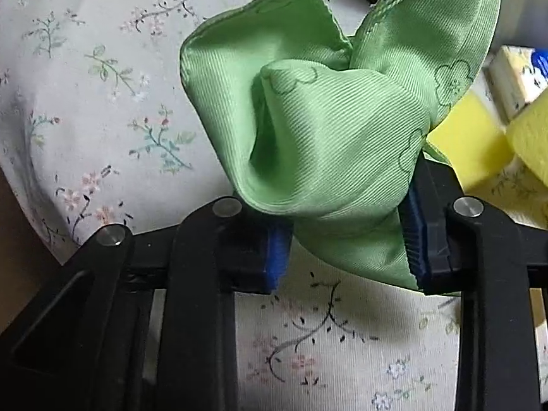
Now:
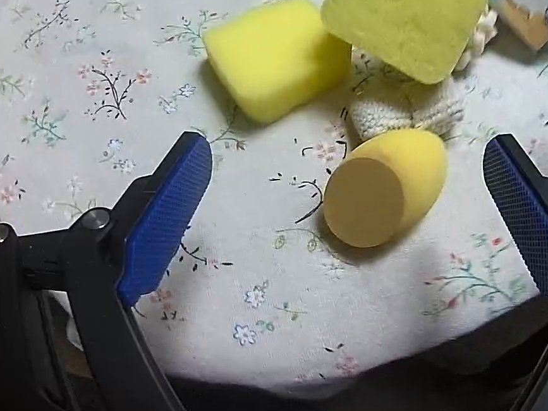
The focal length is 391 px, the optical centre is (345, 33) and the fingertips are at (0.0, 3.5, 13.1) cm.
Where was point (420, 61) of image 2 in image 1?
out of view
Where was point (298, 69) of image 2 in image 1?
[473, 171]
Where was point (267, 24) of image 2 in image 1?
[451, 119]
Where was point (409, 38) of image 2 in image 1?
out of view
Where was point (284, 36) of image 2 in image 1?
[465, 135]
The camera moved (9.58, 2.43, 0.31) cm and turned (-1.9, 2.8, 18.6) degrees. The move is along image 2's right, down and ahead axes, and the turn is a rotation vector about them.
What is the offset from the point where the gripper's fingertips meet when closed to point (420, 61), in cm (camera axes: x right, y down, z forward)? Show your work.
In image 1: out of view, so can't triangulate
Estimated depth: about 16.4 cm
Right of the camera = (x - centre x) * depth / focal length = (420 - 345) * 16.4 / 391 = 3.1 cm
Down from the camera = (y - centre y) * depth / focal length = (61 - 33) * 16.4 / 391 = 1.2 cm
Offset = (right, down, depth) - fingertips = (3.1, 1.2, 16.4) - (0.0, 3.5, 13.1) = (3.1, -2.3, 3.3) cm
Would the fingertips close on that exact spot? no
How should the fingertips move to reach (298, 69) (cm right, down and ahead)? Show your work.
In image 1: (473, 171)
Lens distortion: too large to triangulate
Estimated depth: about 18.5 cm
Right of the camera = (x - centre x) * depth / focal length = (298 - 345) * 18.5 / 391 = -2.2 cm
Down from the camera = (y - centre y) * depth / focal length = (69 - 33) * 18.5 / 391 = 1.7 cm
Offset = (right, down, depth) - fingertips = (-2.2, 1.7, 18.5) - (0.0, 3.5, 13.1) = (-2.2, -1.8, 5.4) cm
Would the fingertips close on that exact spot? no
